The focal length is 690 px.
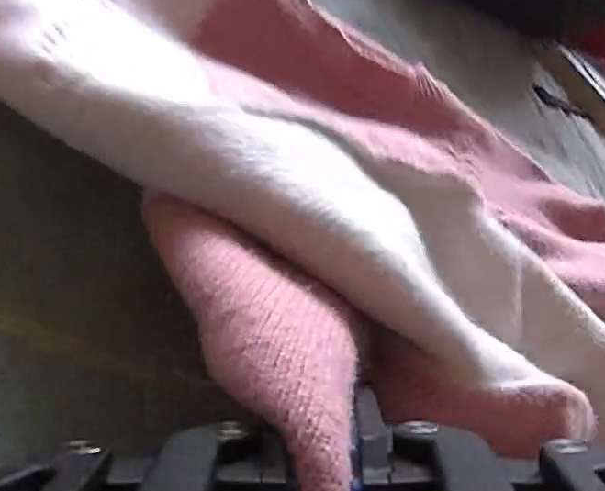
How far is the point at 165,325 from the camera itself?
0.228m

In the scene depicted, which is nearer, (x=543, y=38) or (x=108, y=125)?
(x=108, y=125)

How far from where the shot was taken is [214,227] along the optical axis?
16.5 centimetres

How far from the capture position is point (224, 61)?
33.2 centimetres

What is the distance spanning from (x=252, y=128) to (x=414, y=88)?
10.08 inches

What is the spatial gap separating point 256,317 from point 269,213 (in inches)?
1.35

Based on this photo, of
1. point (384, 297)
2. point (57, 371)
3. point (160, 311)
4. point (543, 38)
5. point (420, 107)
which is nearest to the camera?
point (384, 297)

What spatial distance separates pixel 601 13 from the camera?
27.68 inches

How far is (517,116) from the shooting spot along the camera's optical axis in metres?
0.572

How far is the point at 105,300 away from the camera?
0.721 ft

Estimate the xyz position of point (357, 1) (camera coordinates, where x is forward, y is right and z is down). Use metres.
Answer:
(0.543, 0.045, -0.203)

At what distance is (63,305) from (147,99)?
76 mm

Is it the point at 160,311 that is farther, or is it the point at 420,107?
the point at 420,107

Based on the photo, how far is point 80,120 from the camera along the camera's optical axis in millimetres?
179

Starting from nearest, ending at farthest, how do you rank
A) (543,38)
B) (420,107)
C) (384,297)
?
(384,297) < (420,107) < (543,38)

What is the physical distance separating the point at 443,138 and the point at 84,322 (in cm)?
28.6

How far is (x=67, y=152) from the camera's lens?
0.250 metres

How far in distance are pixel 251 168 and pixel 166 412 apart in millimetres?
87

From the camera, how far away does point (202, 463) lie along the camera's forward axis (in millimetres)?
89

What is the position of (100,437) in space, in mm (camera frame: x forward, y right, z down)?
(188, -59, 56)

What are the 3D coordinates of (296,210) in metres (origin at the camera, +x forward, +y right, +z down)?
(0.163, -0.001, -0.008)

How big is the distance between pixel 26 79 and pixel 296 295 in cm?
10.9
